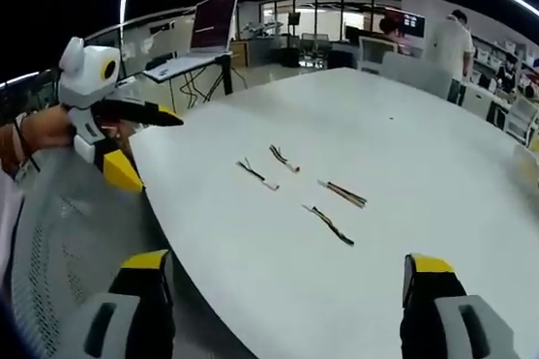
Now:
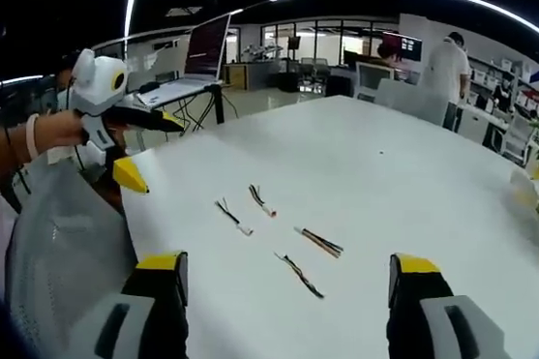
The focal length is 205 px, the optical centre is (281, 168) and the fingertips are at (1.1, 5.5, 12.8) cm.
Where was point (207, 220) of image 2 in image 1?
[230, 179]
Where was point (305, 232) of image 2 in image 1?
[330, 185]
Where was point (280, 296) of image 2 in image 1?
[312, 245]
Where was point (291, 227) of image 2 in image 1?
[315, 181]
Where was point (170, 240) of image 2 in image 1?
[193, 202]
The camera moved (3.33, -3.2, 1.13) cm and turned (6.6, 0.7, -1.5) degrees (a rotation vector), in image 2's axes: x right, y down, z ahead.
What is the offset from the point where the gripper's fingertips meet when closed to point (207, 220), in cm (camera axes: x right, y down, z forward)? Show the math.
Match in image 1: (230, 179)
Lens distortion: too large to triangulate
Depth by eye ~ 31.3 cm
Right of the camera ~ -12.2 cm
Down from the camera ~ 8.5 cm
Offset = (right, down, depth) - fingertips = (-12.2, 8.5, 31.3) - (1.1, 5.5, 12.8) = (-13.3, 3.0, 18.5) cm
Would the fingertips close on that exact spot? no
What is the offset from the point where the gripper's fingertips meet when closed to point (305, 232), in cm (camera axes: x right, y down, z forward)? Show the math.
Match in image 1: (330, 185)
Lens distortion: small
Without the rotation = (330, 185) rotated by (-6.6, -0.7, 1.5) degrees = (327, 210)
Disparity in x = 327 - 305 = 22 px
Pixels from centre = 327 - 281 = 46 px
Depth = (focal length * move right - pixels from centre * move ahead) / disparity = (205 * 3.33 - 46 * 1.13) / 22 = (682.65 - 51.98) / 22 = 630.67 / 22 = 28.7 cm
Right of the camera ~ 3.5 cm
Down from the camera ~ 9.4 cm
Offset = (right, down, depth) - fingertips = (3.5, 9.4, 28.7) - (1.1, 5.5, 12.8) = (2.4, 3.9, 15.9) cm
Would the fingertips close on that exact spot? no
